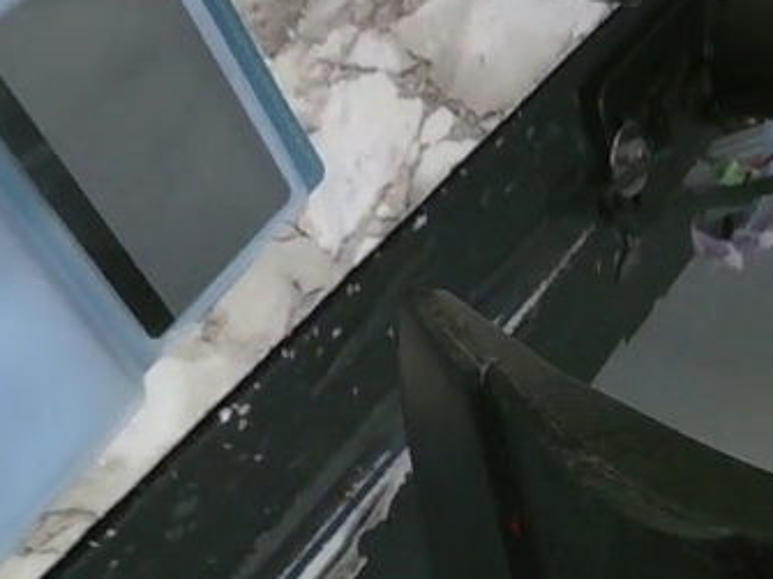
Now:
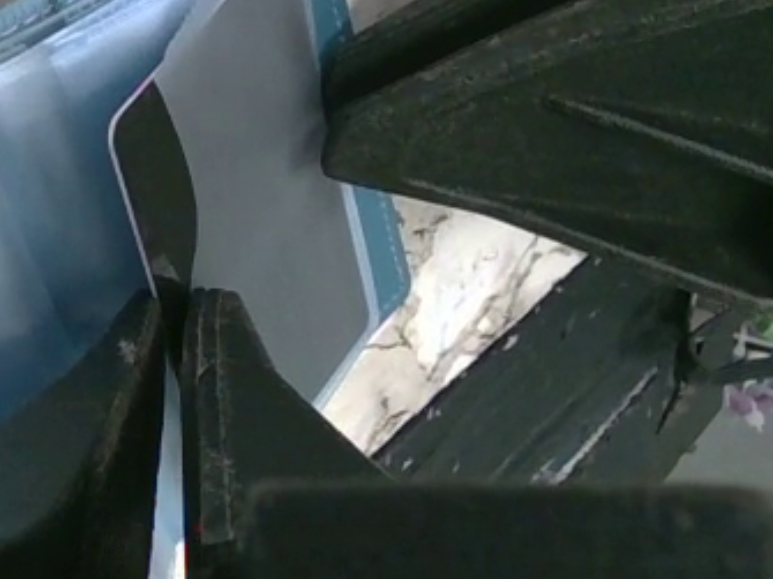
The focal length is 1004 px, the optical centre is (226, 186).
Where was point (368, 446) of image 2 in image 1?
[288, 321]
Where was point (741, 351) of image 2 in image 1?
[696, 192]
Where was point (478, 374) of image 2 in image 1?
[393, 251]
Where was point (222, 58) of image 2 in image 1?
[51, 46]
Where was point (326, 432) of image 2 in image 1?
on the gripper
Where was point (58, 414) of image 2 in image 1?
on the gripper
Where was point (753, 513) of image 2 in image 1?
on the gripper
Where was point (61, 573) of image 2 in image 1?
on the gripper
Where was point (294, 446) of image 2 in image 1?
on the gripper
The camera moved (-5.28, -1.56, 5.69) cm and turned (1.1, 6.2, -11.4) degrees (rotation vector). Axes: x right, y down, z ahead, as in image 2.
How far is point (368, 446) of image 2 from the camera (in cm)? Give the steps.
Match in image 1: (288, 321)
Lens distortion: small
Without the rotation = (288, 321) rotated by (-1.1, -6.2, 11.4) degrees = (150, 339)
Disparity in x = 150 - 368 = -218 px
Pixels from centre = 150 - 226 = -76 px
Depth = (focal length × move right - pixels from centre × move ahead) / disparity = (1004 × (-5.28) - (-76) × 5.69) / (-218) = (-5301.12 - (-432.44)) / (-218) = -4868.68 / (-218) = 22.3 cm
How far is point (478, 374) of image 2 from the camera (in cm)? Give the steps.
Match in image 1: (393, 251)
Lens distortion: small
Without the rotation = (393, 251) rotated by (-1.1, -6.2, 11.4) degrees = (266, 290)
Disparity in x = 266 - 478 = -212 px
Pixels from centre = 266 - 226 = 40 px
Depth = (focal length × move right - pixels from centre × move ahead) / disparity = (1004 × (-5.28) - 40 × 5.69) / (-212) = (-5301.12 - 227.6) / (-212) = -5528.72 / (-212) = 26.1 cm
